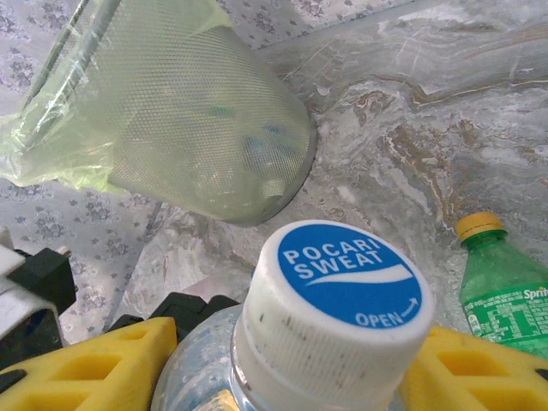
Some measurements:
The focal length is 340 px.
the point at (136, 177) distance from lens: 342 millimeters
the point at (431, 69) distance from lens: 375 millimeters
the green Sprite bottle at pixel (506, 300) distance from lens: 204 millimeters
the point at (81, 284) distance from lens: 663 millimeters
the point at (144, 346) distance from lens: 74 millimeters
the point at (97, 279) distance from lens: 682 millimeters
